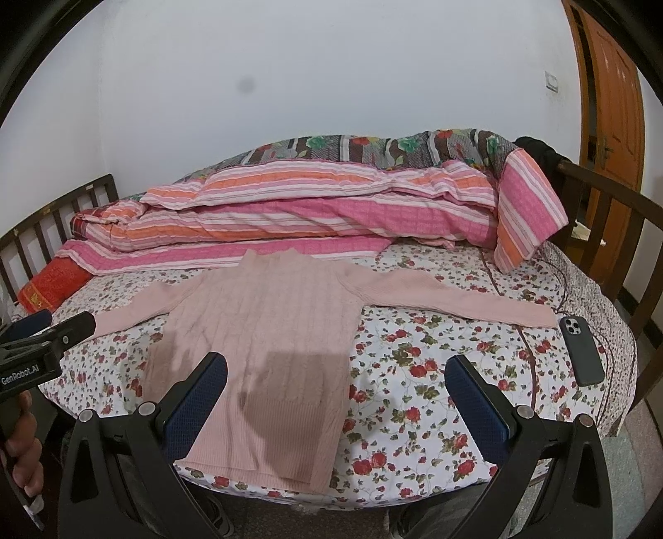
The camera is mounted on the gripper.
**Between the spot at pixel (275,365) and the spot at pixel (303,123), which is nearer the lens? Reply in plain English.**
The spot at pixel (275,365) is closest.

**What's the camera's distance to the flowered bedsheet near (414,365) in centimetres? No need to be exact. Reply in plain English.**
It's about 32 centimeters away.

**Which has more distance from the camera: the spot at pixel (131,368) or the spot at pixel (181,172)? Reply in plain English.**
The spot at pixel (181,172) is further away.

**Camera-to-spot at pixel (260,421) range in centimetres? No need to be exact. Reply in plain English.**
Its depth is about 27 centimeters.

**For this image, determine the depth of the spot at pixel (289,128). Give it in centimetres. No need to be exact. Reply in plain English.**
I'd say 81 centimeters.

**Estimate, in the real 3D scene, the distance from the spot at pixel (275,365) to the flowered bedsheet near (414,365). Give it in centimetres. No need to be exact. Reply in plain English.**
It's about 19 centimeters.

